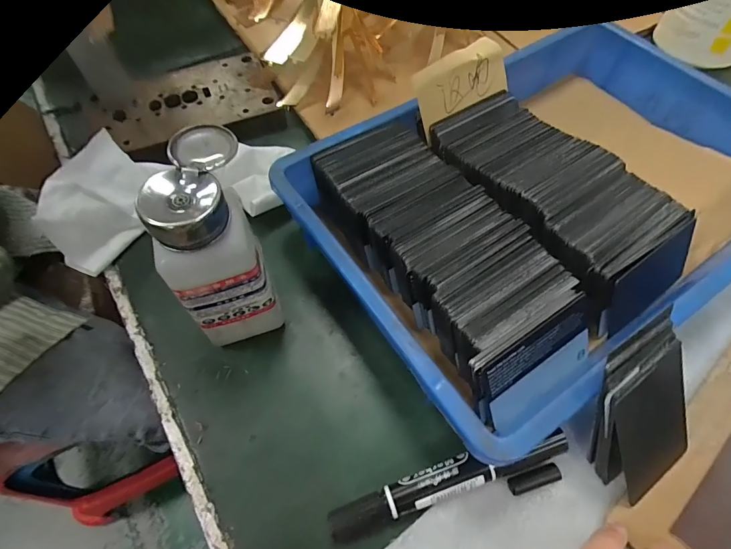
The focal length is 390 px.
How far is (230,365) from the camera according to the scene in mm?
273

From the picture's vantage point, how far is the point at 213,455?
24.3cm

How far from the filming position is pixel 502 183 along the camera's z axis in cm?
28.7

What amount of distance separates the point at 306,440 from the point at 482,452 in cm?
11.6

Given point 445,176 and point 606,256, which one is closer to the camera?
point 606,256

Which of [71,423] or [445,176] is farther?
[71,423]

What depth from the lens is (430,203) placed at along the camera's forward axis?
276mm

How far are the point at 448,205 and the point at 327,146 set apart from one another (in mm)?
103

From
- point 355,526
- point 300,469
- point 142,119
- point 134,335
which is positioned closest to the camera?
point 355,526

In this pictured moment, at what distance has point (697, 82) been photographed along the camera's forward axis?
1.093ft

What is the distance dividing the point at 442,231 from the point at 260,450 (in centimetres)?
18.7

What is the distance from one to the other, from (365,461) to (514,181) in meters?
0.221

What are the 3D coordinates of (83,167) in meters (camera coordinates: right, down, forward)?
(-0.214, -0.081, 0.294)

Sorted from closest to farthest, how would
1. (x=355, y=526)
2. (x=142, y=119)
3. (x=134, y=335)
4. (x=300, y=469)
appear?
1. (x=355, y=526)
2. (x=300, y=469)
3. (x=134, y=335)
4. (x=142, y=119)

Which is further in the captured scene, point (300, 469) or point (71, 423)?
point (71, 423)

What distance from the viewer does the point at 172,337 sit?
0.281 m

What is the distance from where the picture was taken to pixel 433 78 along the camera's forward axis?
297 mm

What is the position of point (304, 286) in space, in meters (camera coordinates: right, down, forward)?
(-0.048, 0.010, 0.302)

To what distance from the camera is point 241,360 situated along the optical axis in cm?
27.5

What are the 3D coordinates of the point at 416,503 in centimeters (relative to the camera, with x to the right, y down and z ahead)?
(2.8, 12.9, 21.8)

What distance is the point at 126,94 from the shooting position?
35.9 cm

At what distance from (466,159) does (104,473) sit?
1.078 meters

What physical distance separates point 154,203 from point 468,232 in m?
0.188
